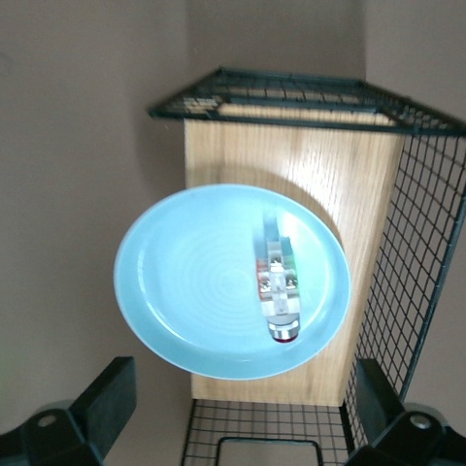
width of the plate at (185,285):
18.4 centimetres
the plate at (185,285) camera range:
31.8 centimetres
